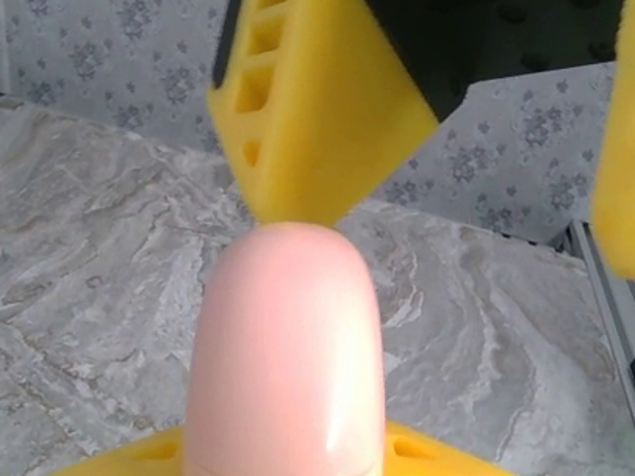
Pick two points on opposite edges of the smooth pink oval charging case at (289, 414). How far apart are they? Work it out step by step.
Actual size ~ 2.0 cm
Opposite edges: (186, 414), (383, 414)
Apparent size = 383 - 186 = 197 px
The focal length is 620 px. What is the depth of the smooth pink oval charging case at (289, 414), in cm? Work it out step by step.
Distance = focal length * actual size / apparent size = 620 * 2.0 / 197 = 6.3 cm
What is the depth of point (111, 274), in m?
0.496
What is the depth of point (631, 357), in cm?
53.3
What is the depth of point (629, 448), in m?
0.450
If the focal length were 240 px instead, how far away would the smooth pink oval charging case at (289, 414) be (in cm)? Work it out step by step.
Distance = focal length * actual size / apparent size = 240 * 2.0 / 197 = 2.4 cm
